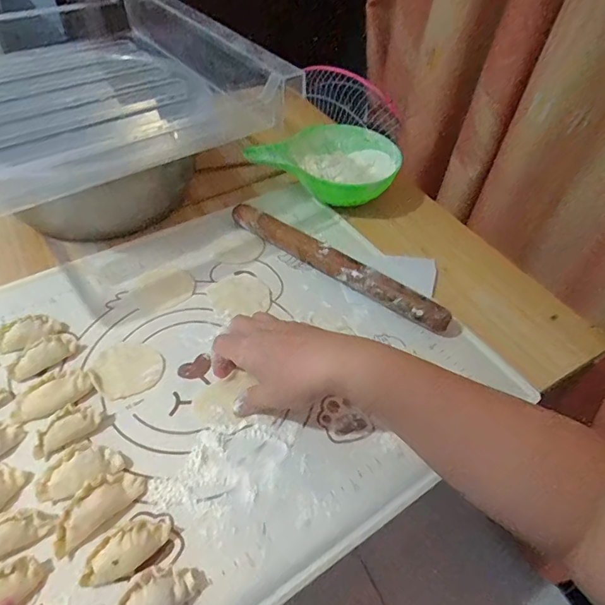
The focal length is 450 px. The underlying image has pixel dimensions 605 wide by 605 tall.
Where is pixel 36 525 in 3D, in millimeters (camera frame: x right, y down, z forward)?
(-187, 157, 318)

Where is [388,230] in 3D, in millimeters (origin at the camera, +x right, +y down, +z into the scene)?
(108, -91, 570)

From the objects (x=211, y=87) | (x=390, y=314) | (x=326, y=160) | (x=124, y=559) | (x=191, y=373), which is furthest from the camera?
(x=326, y=160)

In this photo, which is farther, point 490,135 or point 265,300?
point 490,135

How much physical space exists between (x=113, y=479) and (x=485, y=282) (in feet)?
1.388

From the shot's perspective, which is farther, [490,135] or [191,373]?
[490,135]

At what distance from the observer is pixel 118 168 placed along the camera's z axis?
0.530 metres

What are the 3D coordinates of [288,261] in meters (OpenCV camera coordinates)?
(-0.016, -0.047, 0.518)

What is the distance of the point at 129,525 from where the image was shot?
31.4cm

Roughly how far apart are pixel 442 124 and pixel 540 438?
1.936 ft

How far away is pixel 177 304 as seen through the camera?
1.553 feet

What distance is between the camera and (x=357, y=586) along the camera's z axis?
0.772 metres

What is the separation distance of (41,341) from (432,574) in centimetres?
70.1

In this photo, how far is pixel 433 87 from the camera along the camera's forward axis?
28.33 inches

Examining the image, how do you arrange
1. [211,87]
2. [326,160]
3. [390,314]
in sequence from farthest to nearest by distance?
[326,160] → [211,87] → [390,314]

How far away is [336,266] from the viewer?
48.8 cm

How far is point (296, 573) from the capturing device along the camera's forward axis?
1.050 ft

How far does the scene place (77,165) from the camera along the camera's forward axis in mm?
516

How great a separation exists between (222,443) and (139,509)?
7.7 cm

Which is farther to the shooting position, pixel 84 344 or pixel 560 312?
pixel 560 312

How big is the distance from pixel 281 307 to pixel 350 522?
8.56 inches

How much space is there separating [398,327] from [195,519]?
0.258 m

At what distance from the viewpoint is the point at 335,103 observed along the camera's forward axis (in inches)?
35.02
